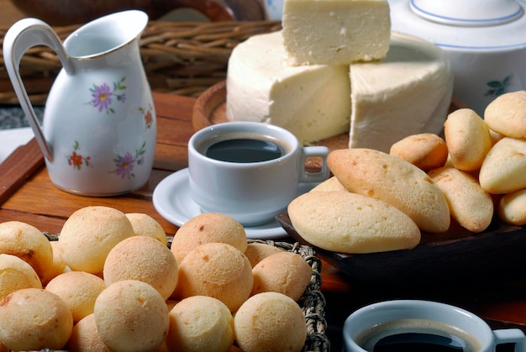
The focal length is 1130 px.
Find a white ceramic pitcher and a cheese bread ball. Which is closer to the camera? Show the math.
White ceramic pitcher: at (91, 104), depth ≈ 78.7 cm
Cheese bread ball: at (216, 275), depth ≈ 58.6 cm
Comparison: 58.6 < 78.7
Closer to the camera: cheese bread ball
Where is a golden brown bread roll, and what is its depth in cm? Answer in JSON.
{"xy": [351, 223], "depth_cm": 63.1}
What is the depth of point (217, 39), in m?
1.099
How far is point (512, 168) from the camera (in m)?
0.659
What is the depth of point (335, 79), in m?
0.924
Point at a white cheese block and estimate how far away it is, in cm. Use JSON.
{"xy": [286, 91], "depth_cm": 89.0}
